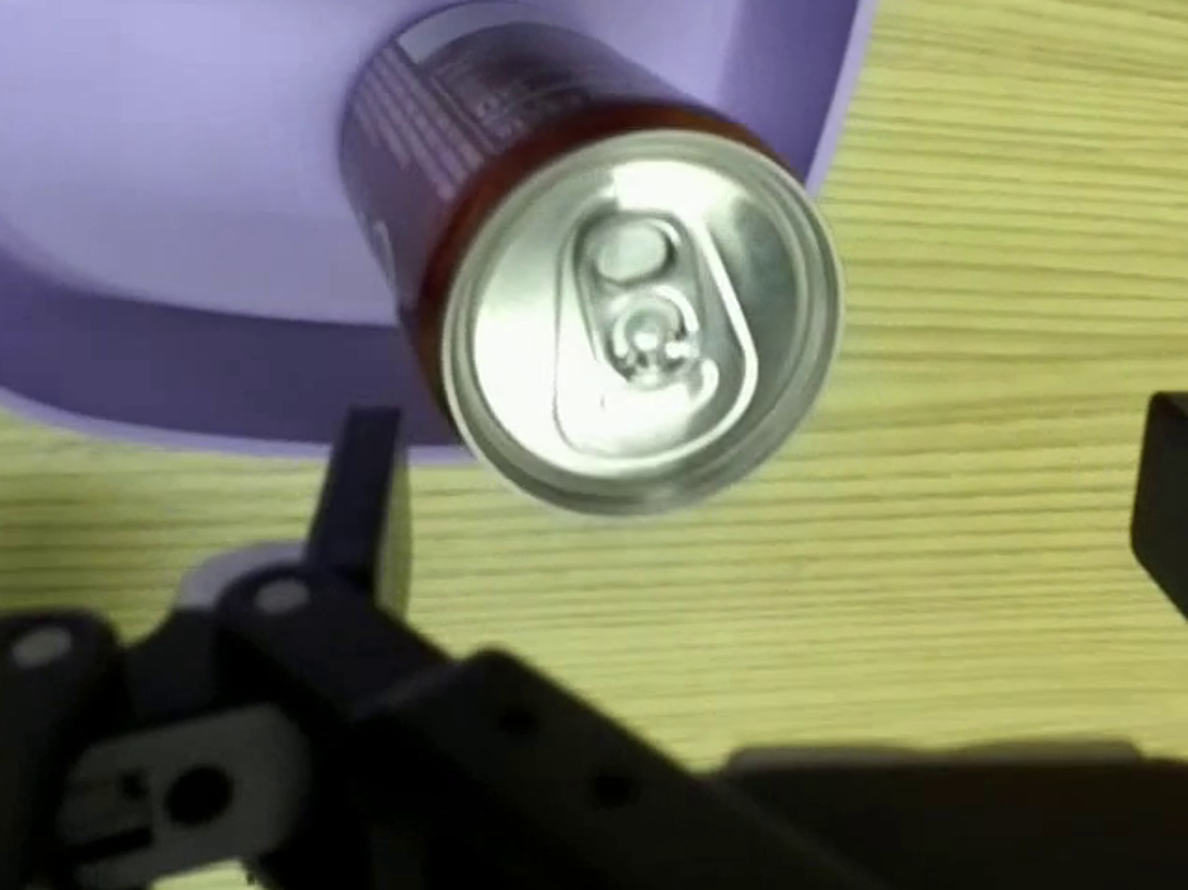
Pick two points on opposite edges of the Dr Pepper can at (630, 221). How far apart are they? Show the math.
Actual span ≈ 5.1 cm
Opposite edges: (412, 343), (764, 147)
Span in the image = sqrt((764 - 412)^2 + (343 - 147)^2) = 403 px
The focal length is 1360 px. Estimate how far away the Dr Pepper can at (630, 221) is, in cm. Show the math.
Depth = focal length * actual span / span in the image = 1360 * 5.1 / 403 = 17.2 cm
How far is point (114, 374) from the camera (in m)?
0.252
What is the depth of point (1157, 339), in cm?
32.7
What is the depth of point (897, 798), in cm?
8.8
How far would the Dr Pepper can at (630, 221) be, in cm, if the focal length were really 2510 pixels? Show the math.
Depth = focal length * actual span / span in the image = 2510 * 5.1 / 403 = 31.8 cm
